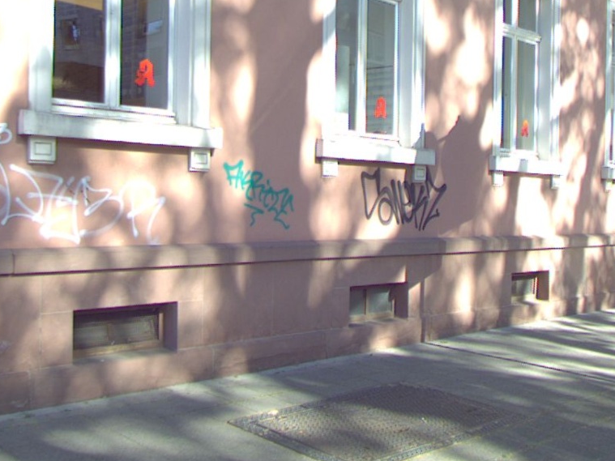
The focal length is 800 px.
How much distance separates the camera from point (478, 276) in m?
7.84

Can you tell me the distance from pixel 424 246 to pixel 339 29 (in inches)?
81.2

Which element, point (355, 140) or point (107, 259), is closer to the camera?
point (107, 259)

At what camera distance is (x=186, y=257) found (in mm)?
5265

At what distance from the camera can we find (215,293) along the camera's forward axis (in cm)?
546

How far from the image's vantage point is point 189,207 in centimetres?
539

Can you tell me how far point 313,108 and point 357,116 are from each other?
824 mm

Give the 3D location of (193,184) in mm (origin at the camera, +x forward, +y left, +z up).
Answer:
(5417, 781, 304)

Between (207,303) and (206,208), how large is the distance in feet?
2.04

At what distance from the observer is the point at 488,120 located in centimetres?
801

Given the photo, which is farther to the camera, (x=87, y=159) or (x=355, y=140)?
(x=355, y=140)

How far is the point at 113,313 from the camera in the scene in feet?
16.8

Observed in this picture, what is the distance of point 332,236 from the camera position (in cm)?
638

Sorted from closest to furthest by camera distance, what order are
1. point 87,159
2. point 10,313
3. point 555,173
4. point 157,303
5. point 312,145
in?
point 10,313 < point 87,159 < point 157,303 < point 312,145 < point 555,173

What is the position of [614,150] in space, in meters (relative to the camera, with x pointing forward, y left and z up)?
(10.00, -3.67, 0.94)

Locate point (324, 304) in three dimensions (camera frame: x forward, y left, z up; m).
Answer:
(6.28, -0.12, -0.55)

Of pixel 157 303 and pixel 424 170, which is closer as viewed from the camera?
pixel 157 303

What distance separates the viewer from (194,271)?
17.5ft

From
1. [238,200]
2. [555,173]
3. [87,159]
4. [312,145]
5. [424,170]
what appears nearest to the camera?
[87,159]

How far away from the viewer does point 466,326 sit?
25.1 feet

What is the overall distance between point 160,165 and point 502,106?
5.44 metres

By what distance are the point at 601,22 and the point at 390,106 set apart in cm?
378

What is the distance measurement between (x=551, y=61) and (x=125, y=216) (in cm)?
577
